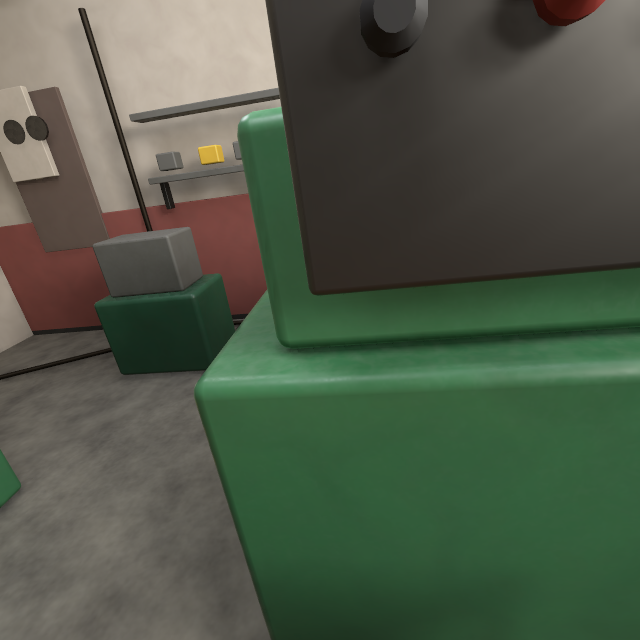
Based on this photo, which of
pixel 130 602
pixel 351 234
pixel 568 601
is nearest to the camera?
pixel 351 234

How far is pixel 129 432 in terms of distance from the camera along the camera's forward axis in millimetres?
3028

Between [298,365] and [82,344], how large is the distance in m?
5.060

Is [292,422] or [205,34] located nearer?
[292,422]

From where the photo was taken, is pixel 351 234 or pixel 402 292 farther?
pixel 402 292

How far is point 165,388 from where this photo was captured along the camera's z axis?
360.9cm

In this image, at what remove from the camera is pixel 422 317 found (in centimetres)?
100.9

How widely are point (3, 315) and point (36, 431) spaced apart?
2.963 meters

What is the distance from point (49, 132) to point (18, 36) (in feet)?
3.332

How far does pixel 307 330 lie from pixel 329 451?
13.75 inches

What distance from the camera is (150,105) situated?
168.11 inches

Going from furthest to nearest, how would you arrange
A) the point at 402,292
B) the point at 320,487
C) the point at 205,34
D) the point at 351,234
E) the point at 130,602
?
the point at 205,34 → the point at 130,602 → the point at 320,487 → the point at 402,292 → the point at 351,234

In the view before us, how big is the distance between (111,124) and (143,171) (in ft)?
1.970

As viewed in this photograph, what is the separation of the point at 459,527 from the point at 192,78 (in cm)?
484.2

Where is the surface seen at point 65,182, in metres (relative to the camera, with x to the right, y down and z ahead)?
(-3.161, -1.708, 4.570)

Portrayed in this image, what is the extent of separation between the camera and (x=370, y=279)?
2.479 feet

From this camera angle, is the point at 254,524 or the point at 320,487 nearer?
the point at 320,487

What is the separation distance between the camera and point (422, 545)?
1.155 metres

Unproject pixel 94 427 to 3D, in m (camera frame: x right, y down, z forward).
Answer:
(-1.936, 0.923, 3.159)

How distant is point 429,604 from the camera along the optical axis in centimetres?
126.8

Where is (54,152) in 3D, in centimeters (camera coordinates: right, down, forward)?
(-320.2, -202.0, 443.7)

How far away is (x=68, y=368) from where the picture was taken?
433.6 cm

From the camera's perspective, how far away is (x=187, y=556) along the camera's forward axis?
195.5cm
